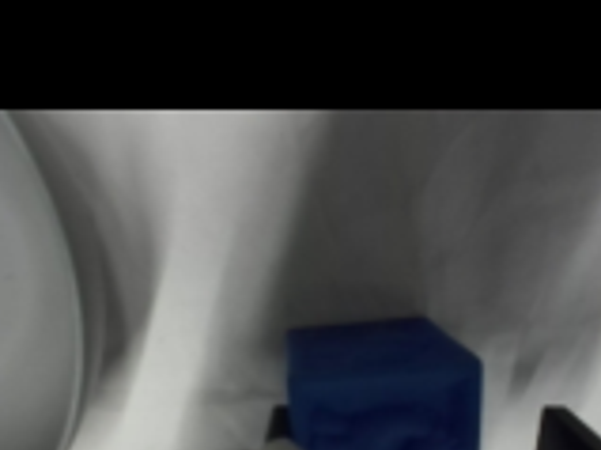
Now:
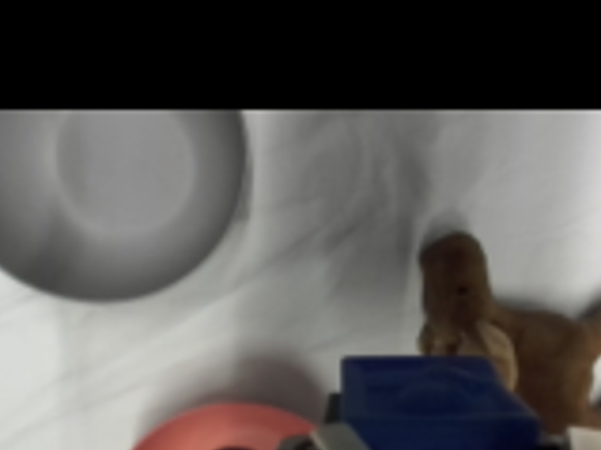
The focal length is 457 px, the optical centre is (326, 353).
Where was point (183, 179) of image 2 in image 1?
[6, 321]
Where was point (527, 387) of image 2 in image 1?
out of view
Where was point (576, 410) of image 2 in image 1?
out of view
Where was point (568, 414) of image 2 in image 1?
out of view
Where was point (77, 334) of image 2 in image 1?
out of view
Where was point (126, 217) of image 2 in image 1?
out of view
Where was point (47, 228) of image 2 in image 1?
out of view
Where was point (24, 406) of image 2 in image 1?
out of view
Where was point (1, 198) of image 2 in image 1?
out of view
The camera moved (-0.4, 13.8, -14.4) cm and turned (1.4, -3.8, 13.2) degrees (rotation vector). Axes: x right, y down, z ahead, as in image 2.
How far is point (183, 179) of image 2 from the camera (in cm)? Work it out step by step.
Same point in image 1: (6, 321)
Lens distortion: small
With the camera's turn undone = (6, 321) rotated by (-1.4, 3.8, -13.2) degrees = (51, 401)
Disparity in y = 401 - 179 = 222 px
Pixels from centre = 401 - 353 = 48 px
Depth = (focal length * move down - pixels from centre * move ahead) / disparity = (457 * 13.8 - 48 * (-14.4)) / 222 = (6306.6 - (-691.2)) / 222 = 6997.8 / 222 = 31.5 cm
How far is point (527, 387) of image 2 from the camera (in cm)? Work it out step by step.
Same point in image 1: out of view, so can't triangulate
Depth by eye ~ 32.2 cm
